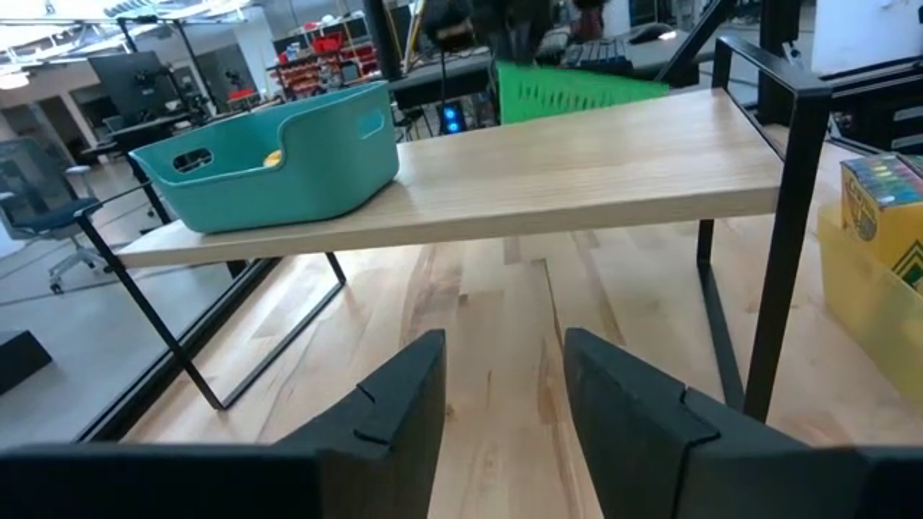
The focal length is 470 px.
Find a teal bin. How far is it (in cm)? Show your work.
Pixel: (228, 193)
Edge pixels: (164, 196), (394, 140)
Apparent size = √((394 − 164)² + (196 − 140)²) = 237 px
Actual size ≈ 14.7 cm
Distance from the camera = focal length × actual size / apparent size = 470 × 14.7 / 237 = 29.2 cm
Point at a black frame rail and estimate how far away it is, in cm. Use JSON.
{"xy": [812, 92], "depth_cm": 15.7}
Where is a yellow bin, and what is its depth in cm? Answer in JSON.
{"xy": [873, 302], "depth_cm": 25.7}
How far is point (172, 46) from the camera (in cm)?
309.7
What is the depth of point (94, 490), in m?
0.035
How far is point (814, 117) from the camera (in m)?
0.159
